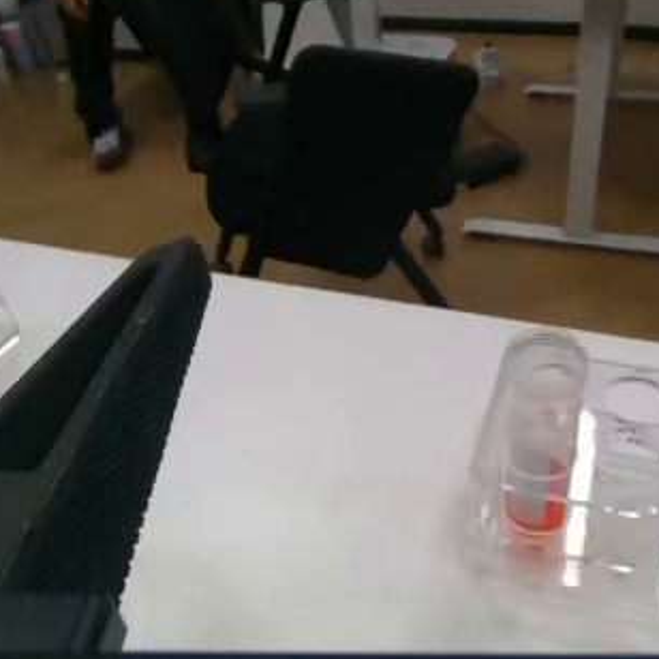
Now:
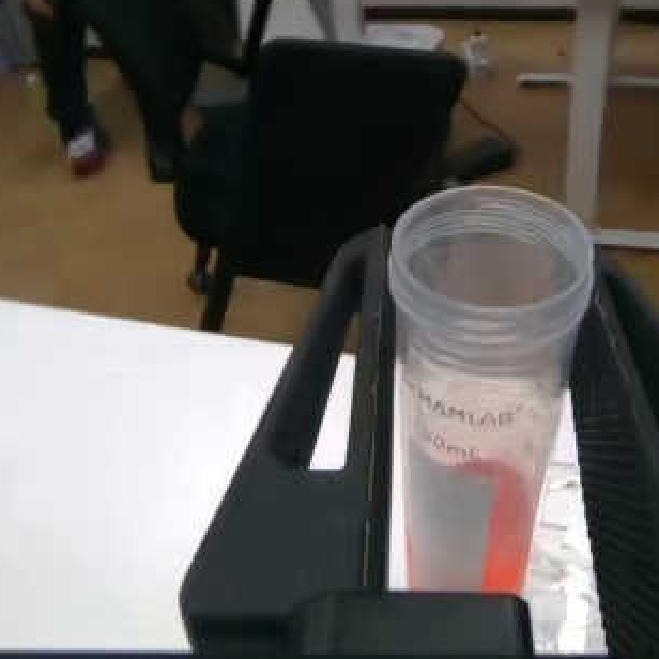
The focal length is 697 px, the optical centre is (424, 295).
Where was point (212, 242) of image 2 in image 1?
[242, 229]
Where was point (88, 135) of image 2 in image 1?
[113, 133]
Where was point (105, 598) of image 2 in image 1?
[204, 463]
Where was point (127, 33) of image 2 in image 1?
[171, 36]
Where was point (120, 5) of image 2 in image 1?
[169, 12]
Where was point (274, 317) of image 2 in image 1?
hidden
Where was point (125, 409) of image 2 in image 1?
[206, 337]
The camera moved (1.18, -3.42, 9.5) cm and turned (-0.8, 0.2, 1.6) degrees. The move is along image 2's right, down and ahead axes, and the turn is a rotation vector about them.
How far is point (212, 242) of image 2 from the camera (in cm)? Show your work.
Match in image 1: (242, 229)
Lens distortion: small
Without the rotation = (242, 229) rotated by (0.8, -0.2, -1.6) degrees = (237, 224)
Disparity in x = 237 - 212 = 25 px
Pixels from centre = 237 - 424 = -187 px
Depth = (focal length · move right - pixels from centre · move ahead) / disparity = (697 · 1.18 - (-187) · 9.5) / 25 = (822.46 - (-1776.5)) / 25 = 2598.96 / 25 = 104.0 cm
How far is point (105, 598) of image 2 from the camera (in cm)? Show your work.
Match in image 1: (204, 463)
Lens distortion: small
Without the rotation = (204, 463) rotated by (0.8, -0.2, -1.6) degrees = (207, 459)
Disparity in y = 459 - 598 = -139 px
Pixels from centre = 459 - 295 = 164 px
Depth = (focal length · move down - pixels from centre · move ahead) / disparity = (697 · (-3.42) - 164 · 9.5) / (-139) = (-2383.74 - 1558) / (-139) = -3941.74 / (-139) = 28.4 cm
